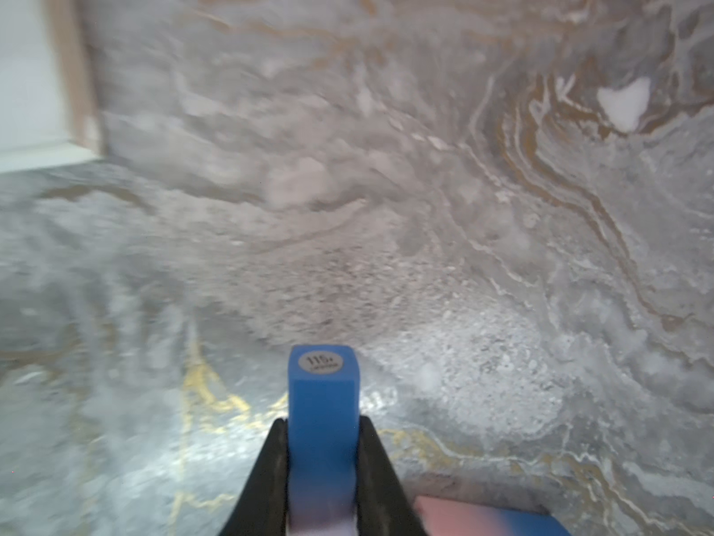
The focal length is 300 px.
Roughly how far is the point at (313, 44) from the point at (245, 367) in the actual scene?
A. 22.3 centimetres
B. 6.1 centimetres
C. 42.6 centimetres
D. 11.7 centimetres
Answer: D
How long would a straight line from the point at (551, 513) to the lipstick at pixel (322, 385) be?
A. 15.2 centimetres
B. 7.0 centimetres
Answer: A
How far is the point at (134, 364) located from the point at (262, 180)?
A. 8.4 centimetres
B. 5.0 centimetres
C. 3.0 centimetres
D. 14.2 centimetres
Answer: A
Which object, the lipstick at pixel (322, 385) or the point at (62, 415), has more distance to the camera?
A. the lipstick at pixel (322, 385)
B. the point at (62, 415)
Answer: B
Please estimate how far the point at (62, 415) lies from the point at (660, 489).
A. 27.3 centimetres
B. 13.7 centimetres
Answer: A
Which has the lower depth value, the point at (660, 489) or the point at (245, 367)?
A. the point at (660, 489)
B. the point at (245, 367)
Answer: B
